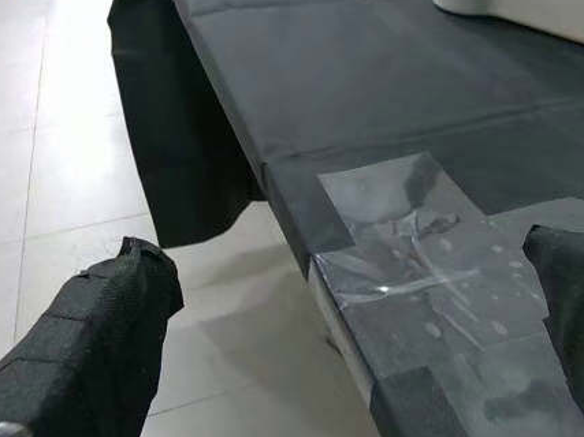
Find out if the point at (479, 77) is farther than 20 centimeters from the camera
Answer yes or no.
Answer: Yes
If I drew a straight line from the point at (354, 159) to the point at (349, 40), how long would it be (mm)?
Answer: I'd say 144 millimeters.
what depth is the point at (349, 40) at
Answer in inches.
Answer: Estimated at 14.6 inches.
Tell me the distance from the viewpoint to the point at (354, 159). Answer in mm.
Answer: About 263 millimeters from the camera.
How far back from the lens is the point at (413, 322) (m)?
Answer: It's roughly 0.184 meters from the lens.
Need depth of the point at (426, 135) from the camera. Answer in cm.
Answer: Maybe 27.6 centimeters.
